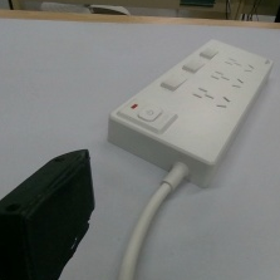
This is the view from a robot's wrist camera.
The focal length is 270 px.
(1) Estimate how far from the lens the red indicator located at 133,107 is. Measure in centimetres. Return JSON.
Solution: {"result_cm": 21.2}
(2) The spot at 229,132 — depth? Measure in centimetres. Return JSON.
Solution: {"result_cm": 20.3}
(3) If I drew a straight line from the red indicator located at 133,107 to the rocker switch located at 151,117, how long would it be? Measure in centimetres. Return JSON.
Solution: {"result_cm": 1.7}
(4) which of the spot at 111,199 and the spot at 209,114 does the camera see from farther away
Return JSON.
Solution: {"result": "spot at 209,114"}
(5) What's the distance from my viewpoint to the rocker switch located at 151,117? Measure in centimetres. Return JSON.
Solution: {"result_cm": 20.4}
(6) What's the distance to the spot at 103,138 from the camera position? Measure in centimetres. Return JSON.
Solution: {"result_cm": 22.5}
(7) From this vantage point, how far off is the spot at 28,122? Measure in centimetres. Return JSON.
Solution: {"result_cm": 23.3}
